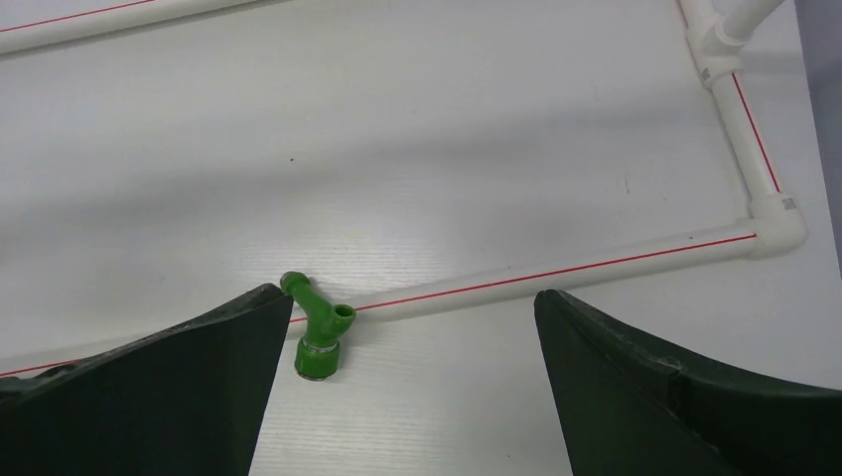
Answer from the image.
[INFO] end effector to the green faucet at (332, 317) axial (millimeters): 89
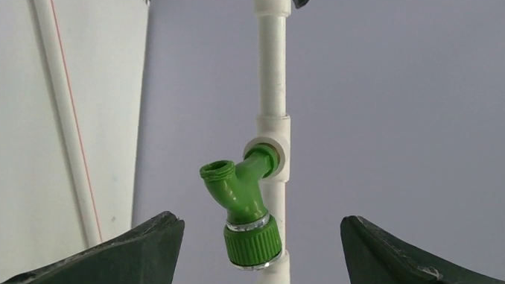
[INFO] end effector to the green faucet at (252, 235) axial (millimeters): 19
